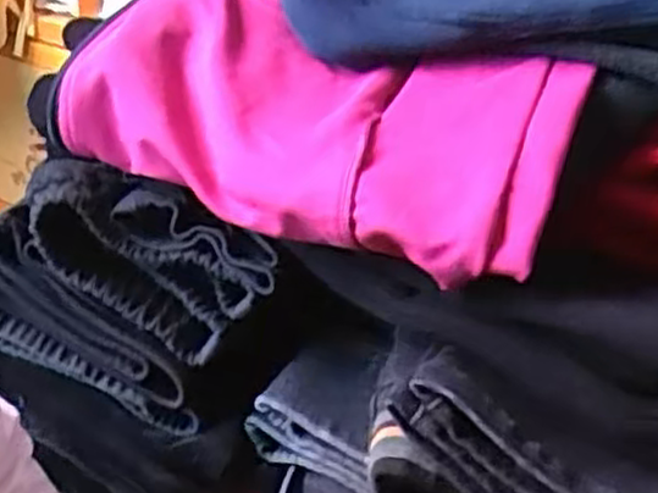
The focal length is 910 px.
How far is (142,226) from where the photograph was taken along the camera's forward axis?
47.2 centimetres

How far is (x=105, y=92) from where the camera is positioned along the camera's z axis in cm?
45.4

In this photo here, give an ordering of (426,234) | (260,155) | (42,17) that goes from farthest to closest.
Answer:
(42,17)
(260,155)
(426,234)

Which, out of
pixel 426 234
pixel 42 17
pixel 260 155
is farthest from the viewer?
pixel 42 17

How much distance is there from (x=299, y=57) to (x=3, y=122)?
2.501ft

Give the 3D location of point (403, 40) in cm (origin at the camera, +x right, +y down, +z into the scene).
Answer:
(3.7, -10.4, 46.7)

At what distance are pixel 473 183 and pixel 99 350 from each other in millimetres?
218

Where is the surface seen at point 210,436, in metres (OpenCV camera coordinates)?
(-0.064, 0.103, 0.487)

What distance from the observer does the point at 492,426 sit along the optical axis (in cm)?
38.5

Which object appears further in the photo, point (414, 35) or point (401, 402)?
point (414, 35)

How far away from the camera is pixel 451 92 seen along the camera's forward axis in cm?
45.3

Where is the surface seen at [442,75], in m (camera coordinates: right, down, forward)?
(0.056, -0.085, 0.464)

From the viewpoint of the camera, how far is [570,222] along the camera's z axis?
492mm

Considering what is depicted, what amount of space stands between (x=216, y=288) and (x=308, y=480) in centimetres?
11.0

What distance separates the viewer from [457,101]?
0.45m

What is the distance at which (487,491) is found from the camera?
0.40 meters

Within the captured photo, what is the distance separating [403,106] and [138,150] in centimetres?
13.4

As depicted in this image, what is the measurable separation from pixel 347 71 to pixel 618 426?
217mm

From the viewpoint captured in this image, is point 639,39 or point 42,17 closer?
point 639,39

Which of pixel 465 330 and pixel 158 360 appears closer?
pixel 465 330

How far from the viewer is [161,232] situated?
0.47 metres

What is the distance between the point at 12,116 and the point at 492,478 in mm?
899

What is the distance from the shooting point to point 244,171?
43.2 cm
